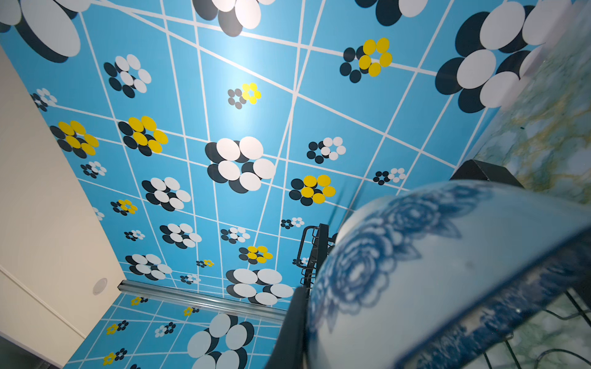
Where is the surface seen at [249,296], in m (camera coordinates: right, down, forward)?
(-0.234, 0.439, 0.837)

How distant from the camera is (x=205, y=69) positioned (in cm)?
38.2

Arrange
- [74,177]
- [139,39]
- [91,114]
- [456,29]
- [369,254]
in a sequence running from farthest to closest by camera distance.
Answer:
[74,177], [91,114], [139,39], [456,29], [369,254]

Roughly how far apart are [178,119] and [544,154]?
2.026ft

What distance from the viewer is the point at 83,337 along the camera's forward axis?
28.64 inches

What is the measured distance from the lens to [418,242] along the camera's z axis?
60mm

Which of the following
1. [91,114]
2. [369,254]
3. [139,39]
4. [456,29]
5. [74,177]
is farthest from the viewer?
[74,177]

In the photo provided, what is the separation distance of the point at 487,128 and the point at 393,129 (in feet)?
0.52

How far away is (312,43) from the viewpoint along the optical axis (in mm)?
344

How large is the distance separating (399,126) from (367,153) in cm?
7.6

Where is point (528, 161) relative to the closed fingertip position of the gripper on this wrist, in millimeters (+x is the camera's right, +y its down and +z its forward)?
(303, -75, 187)

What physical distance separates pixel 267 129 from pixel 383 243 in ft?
1.33

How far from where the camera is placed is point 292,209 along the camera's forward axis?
557 millimetres

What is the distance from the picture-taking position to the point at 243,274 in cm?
75.4

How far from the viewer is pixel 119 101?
43.7cm

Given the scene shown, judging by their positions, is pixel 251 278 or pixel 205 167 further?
pixel 251 278

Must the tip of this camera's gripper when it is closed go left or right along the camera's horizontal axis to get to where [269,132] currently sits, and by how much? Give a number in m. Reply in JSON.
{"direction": "left", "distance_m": 0.080}

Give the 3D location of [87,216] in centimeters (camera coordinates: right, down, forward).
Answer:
(-69.6, 10.4, 65.1)

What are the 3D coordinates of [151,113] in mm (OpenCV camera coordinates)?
(-336, -136, 445)

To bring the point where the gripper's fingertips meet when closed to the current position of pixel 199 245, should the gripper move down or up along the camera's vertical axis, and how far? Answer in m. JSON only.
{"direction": "down", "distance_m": 0.153}

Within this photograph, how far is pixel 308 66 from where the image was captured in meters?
0.36

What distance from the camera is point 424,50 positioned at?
0.34 metres

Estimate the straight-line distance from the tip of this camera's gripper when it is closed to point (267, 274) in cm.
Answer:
71.1

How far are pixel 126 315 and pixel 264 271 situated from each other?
1.903 feet

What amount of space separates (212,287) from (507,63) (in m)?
1.03

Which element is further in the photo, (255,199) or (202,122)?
(255,199)

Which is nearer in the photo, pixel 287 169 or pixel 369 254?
pixel 369 254
